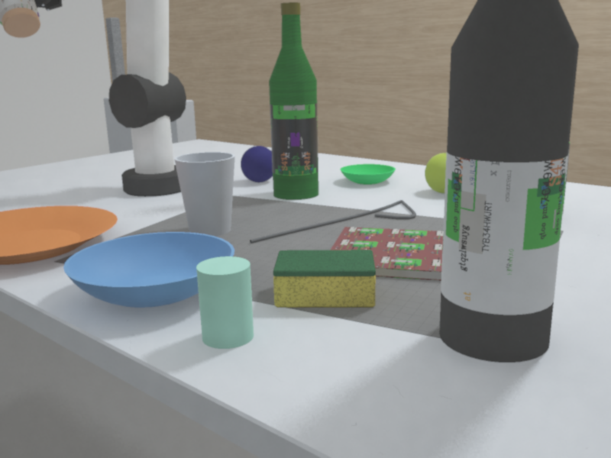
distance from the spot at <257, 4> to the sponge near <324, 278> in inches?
Roughly 150.4 inches
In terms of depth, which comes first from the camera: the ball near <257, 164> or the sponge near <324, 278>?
The sponge
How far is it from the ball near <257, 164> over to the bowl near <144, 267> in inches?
Roughly 17.8 inches
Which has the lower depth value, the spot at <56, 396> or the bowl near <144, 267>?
The bowl near <144, 267>
